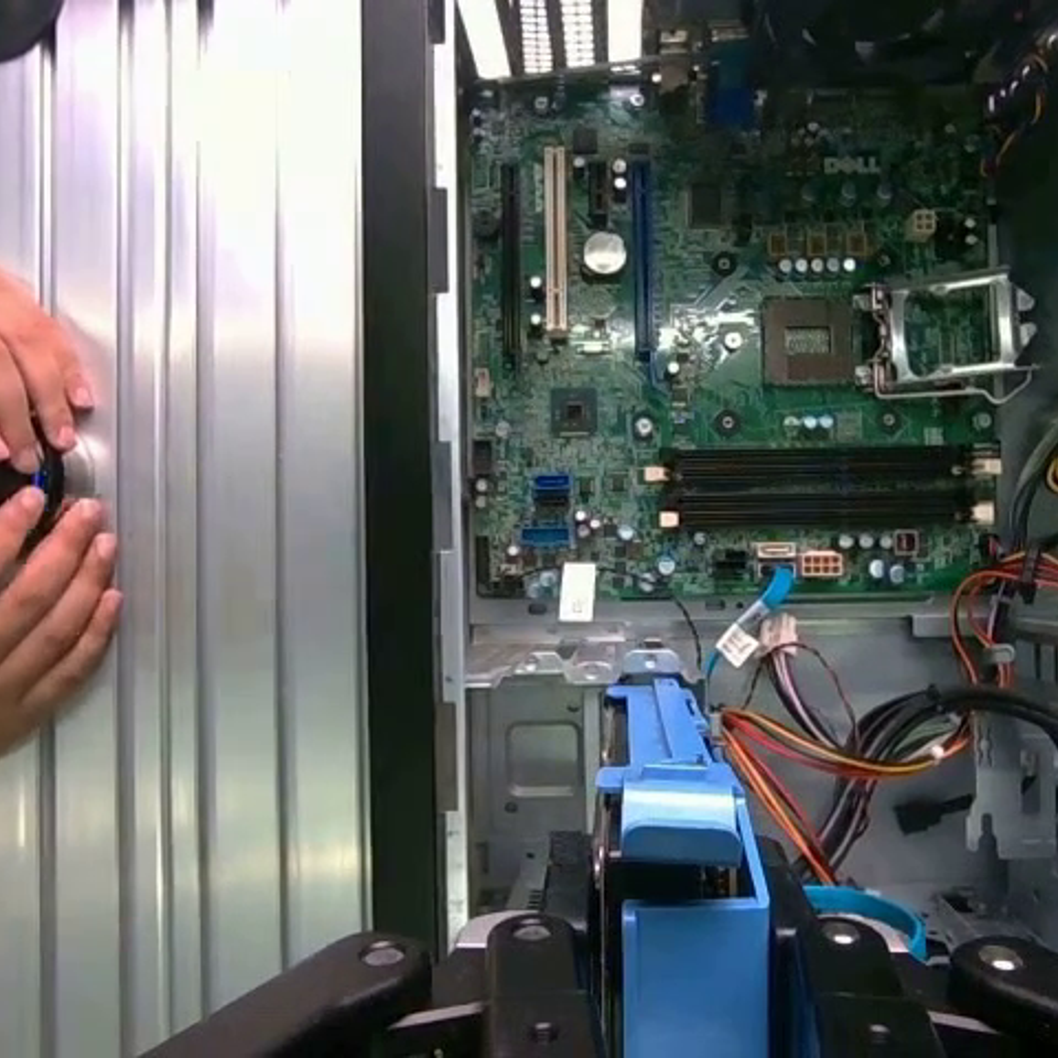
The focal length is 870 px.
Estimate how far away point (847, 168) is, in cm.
40.8
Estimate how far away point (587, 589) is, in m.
0.35
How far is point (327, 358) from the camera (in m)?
0.43
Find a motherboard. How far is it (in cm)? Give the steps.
Position in the image: (684, 263)
Edge pixels: (732, 102), (732, 594)
Size in the image = 594 − 102 = 492 px
Actual size ≈ 22.7 cm
Depth = focal length × actual size ÷ size in the image = 870 × 22.7 ÷ 492 = 40.1 cm
